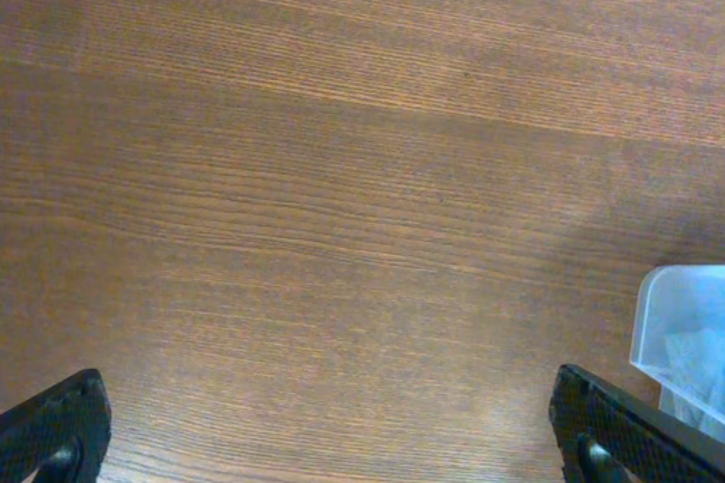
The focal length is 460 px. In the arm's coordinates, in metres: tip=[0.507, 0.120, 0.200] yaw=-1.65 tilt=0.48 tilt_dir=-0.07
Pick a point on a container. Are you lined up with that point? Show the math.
Container: at (708, 309)
Spot straight below the gripper: (334, 289)
Error right in the picture ≈ 0.248 m
Error up in the picture ≈ -0.010 m
Picture right, in the arm's axes = (cos(yaw), sin(yaw)) = (cos(-1.65), sin(-1.65)) = (-0.079, -0.997)
Picture up, in the arm's axes = (-sin(yaw), cos(yaw)) = (0.997, -0.079)
Move = error right * picture right + error up * picture up = 0.248 * (-0.079, -0.997) + (-0.010) * (0.997, -0.079) = (-0.030, -0.246) m
Goal = tip + move = (0.507, 0.120) + (-0.030, -0.246) = (0.477, -0.126) m
Distance to move = sqrt((-0.030)^2 + (-0.246)^2) = 0.248 m
Lined up (within 0.02 m)? 0.248 >= 0.02, so no
